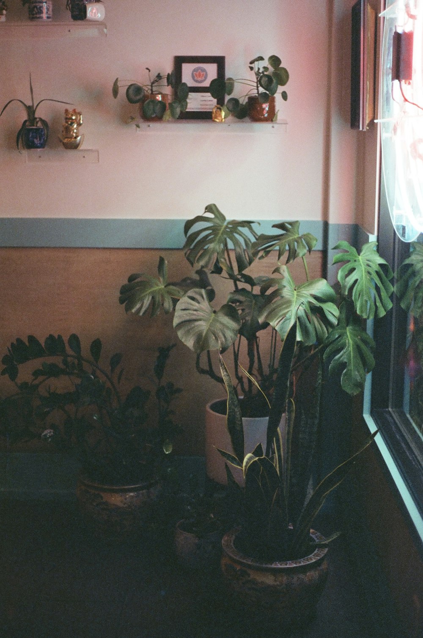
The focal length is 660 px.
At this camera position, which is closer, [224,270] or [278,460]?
[278,460]

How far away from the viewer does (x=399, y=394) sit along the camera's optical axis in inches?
105

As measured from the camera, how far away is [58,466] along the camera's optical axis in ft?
11.0

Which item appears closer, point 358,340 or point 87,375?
point 358,340

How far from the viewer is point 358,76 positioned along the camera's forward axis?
2611mm

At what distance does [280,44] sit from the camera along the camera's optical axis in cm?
300

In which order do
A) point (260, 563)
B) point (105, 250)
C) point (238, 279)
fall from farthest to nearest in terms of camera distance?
point (105, 250) → point (238, 279) → point (260, 563)

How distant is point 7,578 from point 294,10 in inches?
107

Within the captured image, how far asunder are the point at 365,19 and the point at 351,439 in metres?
1.78

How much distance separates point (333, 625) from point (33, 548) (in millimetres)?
1318

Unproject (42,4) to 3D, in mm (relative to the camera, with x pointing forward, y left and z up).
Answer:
(2918, 743, 1383)

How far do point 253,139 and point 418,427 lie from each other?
1.51m

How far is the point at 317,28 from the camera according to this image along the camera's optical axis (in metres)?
2.99

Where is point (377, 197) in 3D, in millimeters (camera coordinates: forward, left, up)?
(2705, -677, 494)

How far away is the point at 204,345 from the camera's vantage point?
2.22 metres

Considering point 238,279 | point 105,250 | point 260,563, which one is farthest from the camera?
point 105,250

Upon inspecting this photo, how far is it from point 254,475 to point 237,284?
1.16 metres

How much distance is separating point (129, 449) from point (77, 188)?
1246 mm

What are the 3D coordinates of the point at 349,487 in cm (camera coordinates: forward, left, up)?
(298, -62, -75)

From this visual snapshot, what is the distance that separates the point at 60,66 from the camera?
10.0 ft

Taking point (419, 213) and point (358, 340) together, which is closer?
point (419, 213)

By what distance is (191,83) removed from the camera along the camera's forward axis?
3.01 m

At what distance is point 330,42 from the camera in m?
2.98
